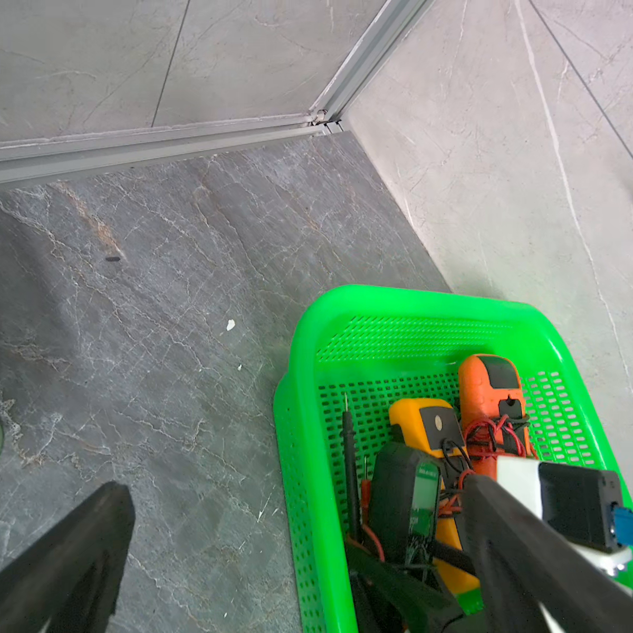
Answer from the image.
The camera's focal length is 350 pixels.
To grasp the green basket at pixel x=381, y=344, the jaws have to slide right.
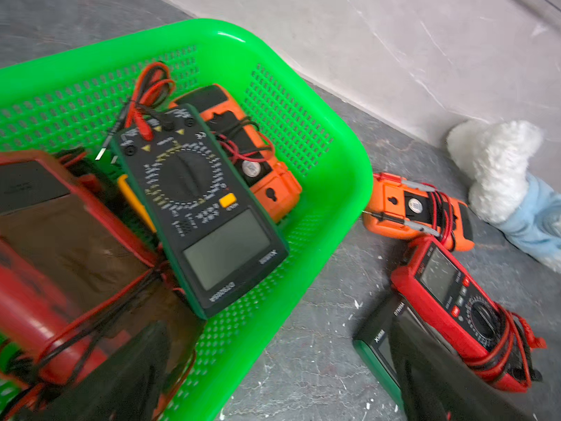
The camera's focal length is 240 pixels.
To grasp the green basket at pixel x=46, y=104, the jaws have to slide left.
